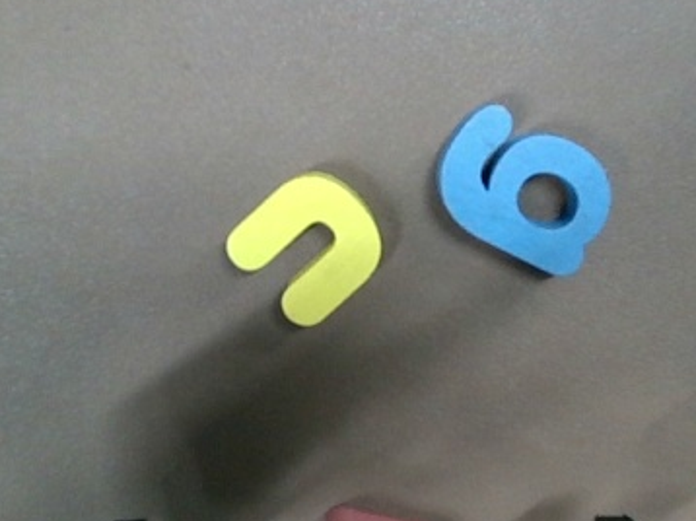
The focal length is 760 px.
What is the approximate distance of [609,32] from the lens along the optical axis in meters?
0.137

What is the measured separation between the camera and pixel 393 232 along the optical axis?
0.146 metres

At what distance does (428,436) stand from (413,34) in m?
0.080

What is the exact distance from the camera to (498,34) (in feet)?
0.450

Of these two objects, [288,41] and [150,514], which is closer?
[288,41]

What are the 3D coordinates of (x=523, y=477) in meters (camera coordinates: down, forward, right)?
(0.046, 0.158, 0.038)

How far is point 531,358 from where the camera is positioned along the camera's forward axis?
0.152 metres

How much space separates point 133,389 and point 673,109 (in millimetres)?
119

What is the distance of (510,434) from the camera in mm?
156

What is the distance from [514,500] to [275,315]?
6.5cm

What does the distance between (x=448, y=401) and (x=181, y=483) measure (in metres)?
0.057

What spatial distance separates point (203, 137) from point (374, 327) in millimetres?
49

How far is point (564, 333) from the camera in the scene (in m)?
0.150

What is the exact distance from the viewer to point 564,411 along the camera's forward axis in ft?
0.506

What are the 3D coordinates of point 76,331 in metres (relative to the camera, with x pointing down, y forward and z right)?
(0.014, 0.151, -0.052)

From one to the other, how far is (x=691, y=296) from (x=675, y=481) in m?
0.042

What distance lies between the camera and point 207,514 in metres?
0.160

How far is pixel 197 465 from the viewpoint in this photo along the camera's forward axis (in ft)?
0.517

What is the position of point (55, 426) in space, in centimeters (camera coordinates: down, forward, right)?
(3.3, 15.6, -5.8)
